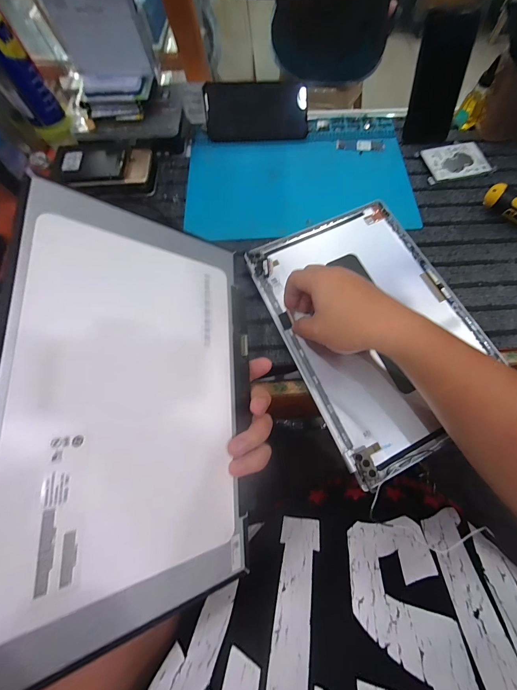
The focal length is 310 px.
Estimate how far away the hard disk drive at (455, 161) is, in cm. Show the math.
Opposite edges: (426, 167), (485, 157)
Actual size parallel to the image plane ≈ 9.4 cm
Size in the image = √((485 − 426)² + (167 − 157)²) = 60 px
Distance from the camera = focal length × actual size ÷ size in the image = 310 × 9.4 ÷ 60 = 48.6 cm
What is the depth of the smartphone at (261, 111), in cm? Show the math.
Opposite edges: (205, 113), (307, 110)
Actual size parallel to the image plane ≈ 16.3 cm
Size in the image = √((307 − 205)² + (113 − 110)²) = 102 px
Distance from the camera = focal length × actual size ÷ size in the image = 310 × 16.3 ÷ 102 = 49.5 cm
